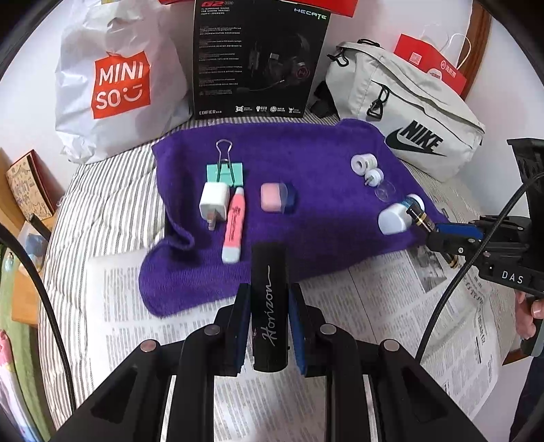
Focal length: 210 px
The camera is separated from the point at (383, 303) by 18.4 cm.
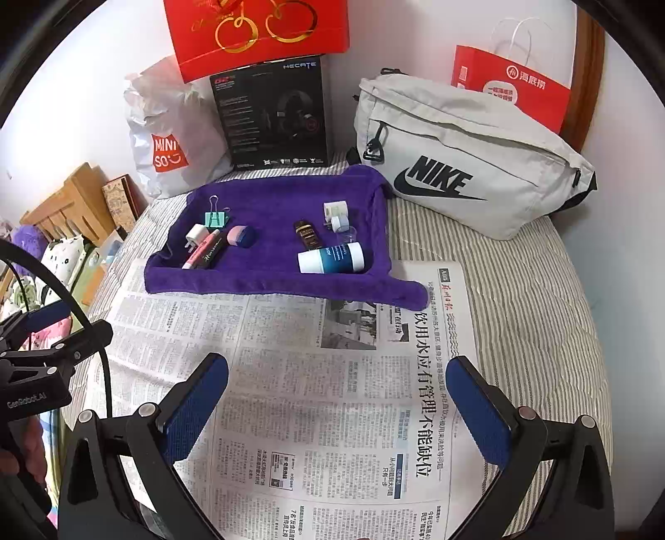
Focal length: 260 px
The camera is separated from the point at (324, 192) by 40.6 cm.
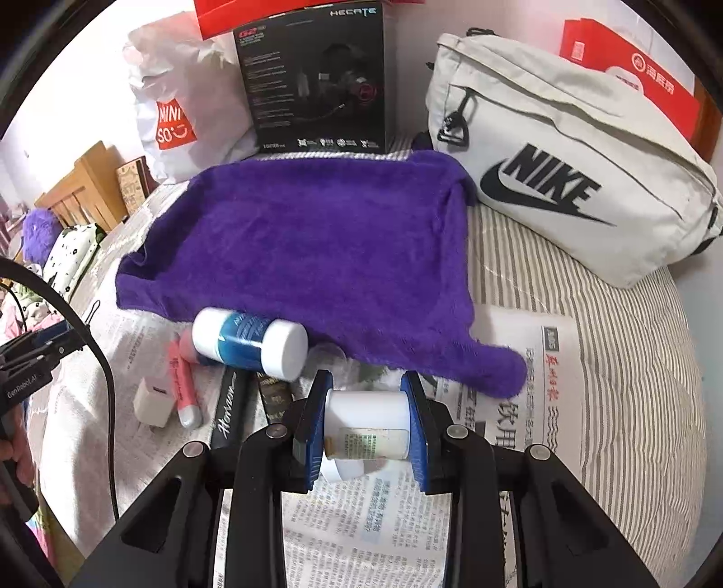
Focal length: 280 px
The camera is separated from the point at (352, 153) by 36.7 cm.
